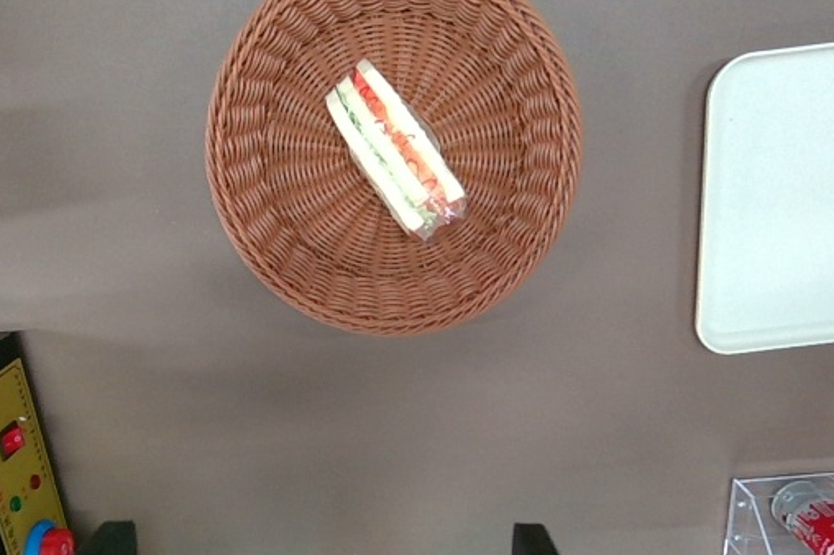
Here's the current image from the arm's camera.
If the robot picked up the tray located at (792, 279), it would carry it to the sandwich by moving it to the left in the frame.
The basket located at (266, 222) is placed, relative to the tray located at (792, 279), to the left in this shot.
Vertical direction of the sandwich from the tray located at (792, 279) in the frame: up
